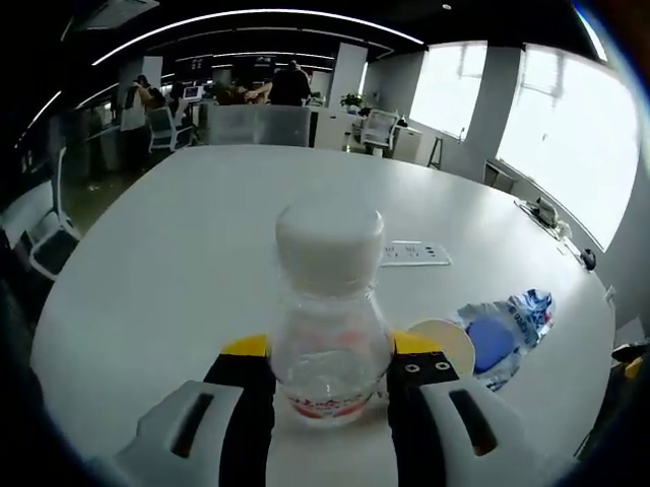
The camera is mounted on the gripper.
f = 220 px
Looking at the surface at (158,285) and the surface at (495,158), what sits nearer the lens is the surface at (158,285).
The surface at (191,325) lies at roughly 0.18 m from the camera.
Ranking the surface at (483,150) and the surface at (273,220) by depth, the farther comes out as the surface at (483,150).
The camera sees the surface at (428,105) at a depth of 3.08 m.
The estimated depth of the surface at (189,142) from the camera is 2.01 m.
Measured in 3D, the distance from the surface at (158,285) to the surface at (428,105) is 4.34 m.
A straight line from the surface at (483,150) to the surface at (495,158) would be 0.23 m long.
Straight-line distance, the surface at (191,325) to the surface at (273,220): 0.22 m.
